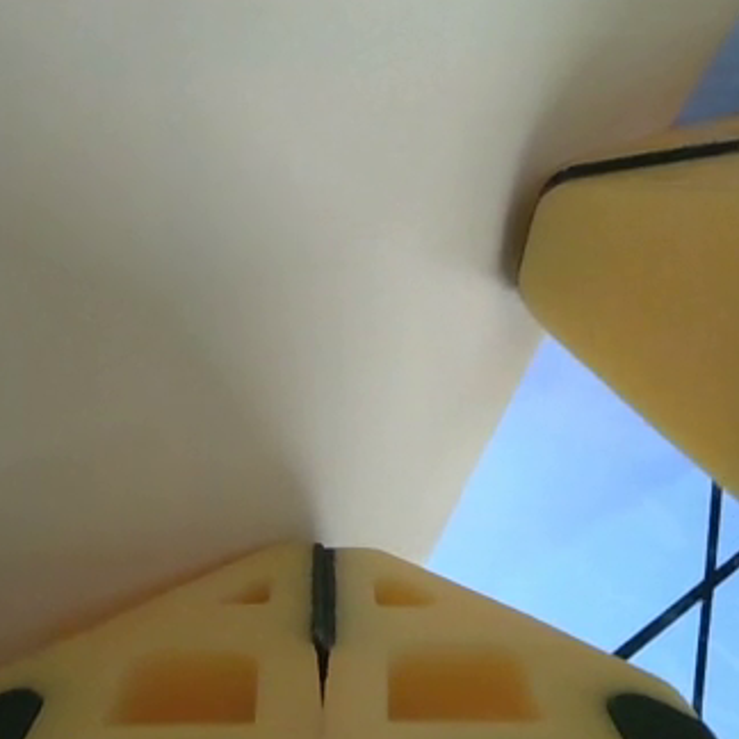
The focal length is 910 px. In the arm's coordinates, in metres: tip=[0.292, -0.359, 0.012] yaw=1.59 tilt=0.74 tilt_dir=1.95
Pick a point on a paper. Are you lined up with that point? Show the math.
Paper: pixel (112, 167)
Going straight down, the gripper lands at: (307, 580)
Error right in the picture ≈ -0.021 m
Error up in the picture ≈ 0.045 m
Picture right, in the arm's axes = (cos(yaw), sin(yaw)) = (cos(1.59), sin(1.59)) = (-0.019, 1.000)
Picture up, in the arm's axes = (-sin(yaw), cos(yaw)) = (-1.000, -0.019)
Move = error right * picture right + error up * picture up = -0.021 * (-0.019, 1.000) + 0.045 * (-1.000, -0.019) = (-0.045, -0.022) m
Goal = tip + move = (0.292, -0.359) + (-0.045, -0.022) = (0.247, -0.381) m
Distance to move = sqrt((-0.045)^2 + (-0.022)^2) = 0.050 m
Lined up (within 0.02 m)? 0.050 >= 0.02, so no
